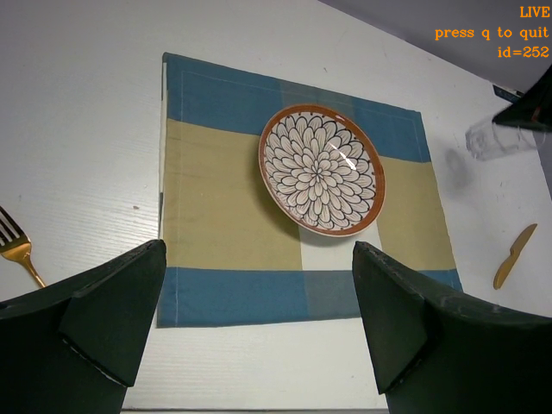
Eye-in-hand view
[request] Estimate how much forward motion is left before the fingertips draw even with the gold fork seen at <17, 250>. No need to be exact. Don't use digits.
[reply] ninety-nine millimetres
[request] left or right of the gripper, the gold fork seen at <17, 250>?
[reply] left
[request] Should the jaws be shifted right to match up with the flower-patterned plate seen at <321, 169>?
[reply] yes
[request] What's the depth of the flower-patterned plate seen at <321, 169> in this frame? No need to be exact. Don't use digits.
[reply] five hundred eleven millimetres
